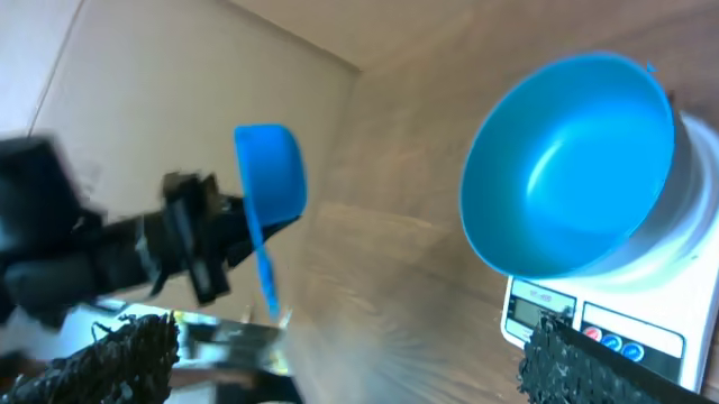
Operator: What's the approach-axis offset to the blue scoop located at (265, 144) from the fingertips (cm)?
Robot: 19.9 cm
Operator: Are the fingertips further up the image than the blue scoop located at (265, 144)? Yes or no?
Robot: no
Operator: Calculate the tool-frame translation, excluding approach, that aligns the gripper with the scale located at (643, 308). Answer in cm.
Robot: right: 19.5 cm, down: 9.9 cm
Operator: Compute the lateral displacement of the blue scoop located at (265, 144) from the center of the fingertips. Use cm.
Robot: left: 7.0 cm
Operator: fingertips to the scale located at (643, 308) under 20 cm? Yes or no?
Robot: no
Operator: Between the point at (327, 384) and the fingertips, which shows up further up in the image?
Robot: the fingertips
